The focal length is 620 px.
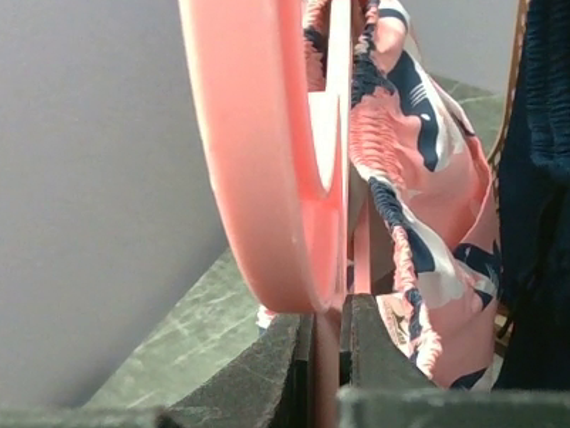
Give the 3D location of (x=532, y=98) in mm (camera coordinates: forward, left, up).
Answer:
(360, -150, 70)

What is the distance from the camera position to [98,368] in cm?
77.9

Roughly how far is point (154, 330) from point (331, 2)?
0.663 meters

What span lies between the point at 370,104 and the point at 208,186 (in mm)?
607

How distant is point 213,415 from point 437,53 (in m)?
0.909

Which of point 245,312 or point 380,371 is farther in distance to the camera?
point 245,312

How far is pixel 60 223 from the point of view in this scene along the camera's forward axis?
671mm

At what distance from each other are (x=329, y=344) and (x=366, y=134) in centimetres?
10.0

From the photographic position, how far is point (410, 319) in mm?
191

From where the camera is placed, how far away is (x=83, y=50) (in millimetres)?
624

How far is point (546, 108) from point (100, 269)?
53.6 cm

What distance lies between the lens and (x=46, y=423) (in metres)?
0.035

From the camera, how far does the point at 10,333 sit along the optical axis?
0.679m

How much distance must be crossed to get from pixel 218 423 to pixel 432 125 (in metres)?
0.170

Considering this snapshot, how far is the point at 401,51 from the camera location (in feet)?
0.726

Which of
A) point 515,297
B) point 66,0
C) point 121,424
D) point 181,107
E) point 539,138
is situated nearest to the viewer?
point 121,424

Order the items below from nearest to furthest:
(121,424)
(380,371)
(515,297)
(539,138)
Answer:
(121,424), (380,371), (539,138), (515,297)

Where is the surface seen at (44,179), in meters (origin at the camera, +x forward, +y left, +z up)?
(0.642, 0.234, 0.033)

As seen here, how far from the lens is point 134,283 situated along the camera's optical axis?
0.768 m

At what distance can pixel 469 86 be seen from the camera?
0.895 metres

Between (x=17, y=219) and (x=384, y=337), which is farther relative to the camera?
(x=17, y=219)

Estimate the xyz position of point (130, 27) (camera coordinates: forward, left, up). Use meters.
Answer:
(0.649, 0.153, 0.187)

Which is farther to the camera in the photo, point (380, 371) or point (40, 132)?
point (40, 132)
